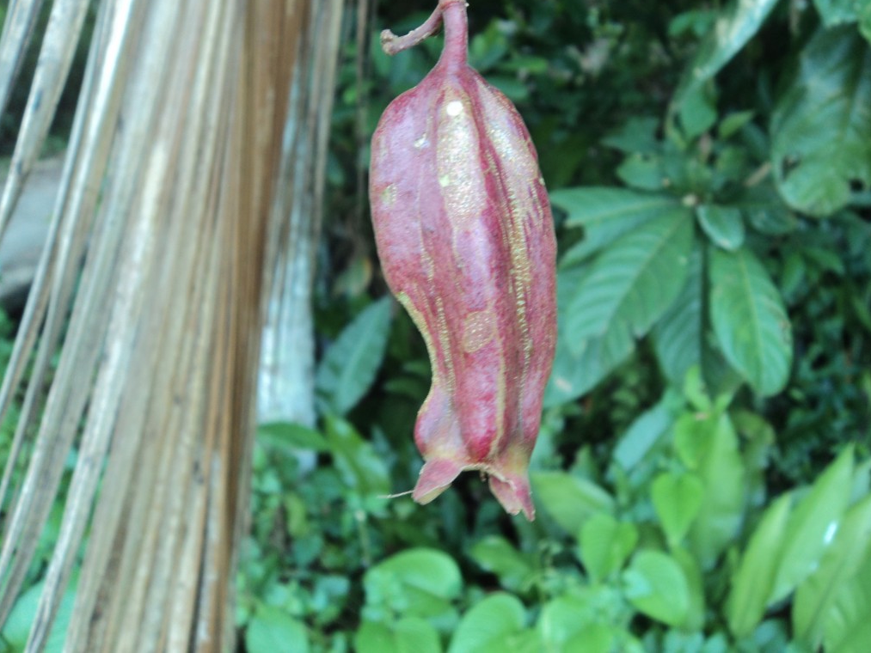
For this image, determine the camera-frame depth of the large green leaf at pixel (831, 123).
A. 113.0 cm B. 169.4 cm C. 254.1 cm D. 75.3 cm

D

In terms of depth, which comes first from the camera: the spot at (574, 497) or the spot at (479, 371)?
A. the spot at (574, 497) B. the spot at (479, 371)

B

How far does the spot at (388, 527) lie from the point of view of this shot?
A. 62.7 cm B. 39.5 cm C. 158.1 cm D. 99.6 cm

D

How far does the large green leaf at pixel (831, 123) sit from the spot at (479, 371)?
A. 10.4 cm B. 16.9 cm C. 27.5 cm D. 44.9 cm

D

